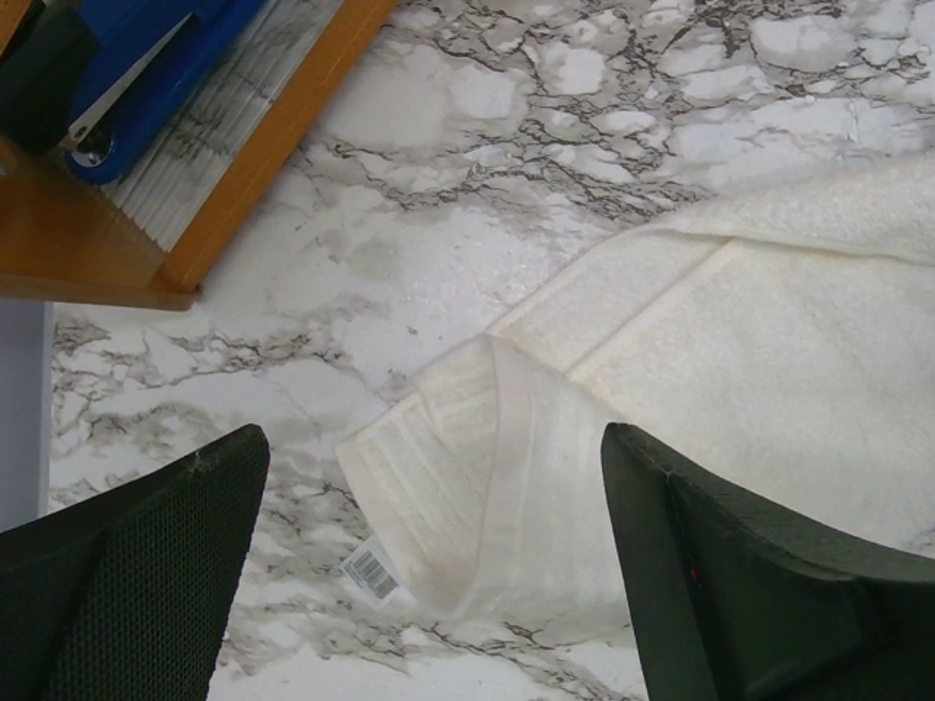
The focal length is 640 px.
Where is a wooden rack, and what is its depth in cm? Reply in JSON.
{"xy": [22, 234], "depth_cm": 24.9}
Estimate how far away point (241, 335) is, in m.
0.33
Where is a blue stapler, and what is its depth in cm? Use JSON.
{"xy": [108, 59], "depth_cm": 28.4}
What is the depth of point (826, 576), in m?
0.06
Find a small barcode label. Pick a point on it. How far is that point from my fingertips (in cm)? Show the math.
Where the fingertips would meet: at (433, 437), depth ≈ 14.9 cm
Small barcode label: at (365, 568), depth ≈ 31.2 cm
Ahead = object depth - fingertip depth = 31.2 - 14.9 = 16.3 cm
Right of the fingertips ≈ -4.1 cm
Down from the fingertips ≈ 8.5 cm
Distance = √(ahead² + right² + down²) = √(16.3² + (-4.1)² + 8.5²) = 18.8 cm
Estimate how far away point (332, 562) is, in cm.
31.7
